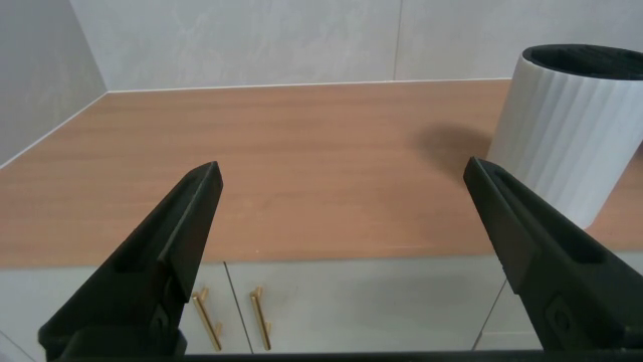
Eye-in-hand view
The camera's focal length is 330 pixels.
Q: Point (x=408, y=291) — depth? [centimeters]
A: Looks like 45.6 centimeters.
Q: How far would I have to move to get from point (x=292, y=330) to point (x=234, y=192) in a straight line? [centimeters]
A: About 23.5 centimeters apart.
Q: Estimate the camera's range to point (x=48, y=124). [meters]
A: Maybe 0.694 meters.
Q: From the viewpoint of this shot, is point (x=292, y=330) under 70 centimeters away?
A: yes
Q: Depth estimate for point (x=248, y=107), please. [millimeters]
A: The camera is 772 millimeters from point (x=248, y=107).
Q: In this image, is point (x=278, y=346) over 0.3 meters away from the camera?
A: yes
